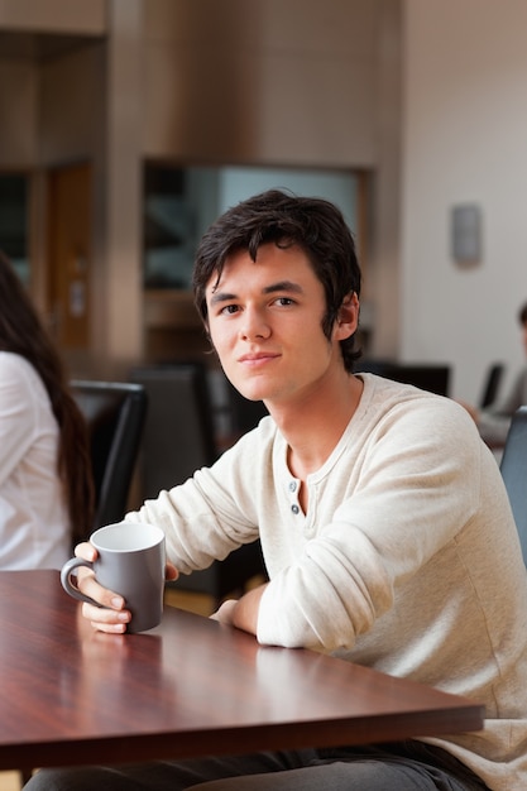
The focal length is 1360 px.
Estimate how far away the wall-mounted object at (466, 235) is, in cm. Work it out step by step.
Endpoints: (466, 203), (466, 268)
Physical size ≈ 33.8 cm
Size in pixels = 268 − 203 = 65 px
Distance = focal length × physical size ÷ size in pixels = 1360 × 33.8 ÷ 65 = 707.2 cm
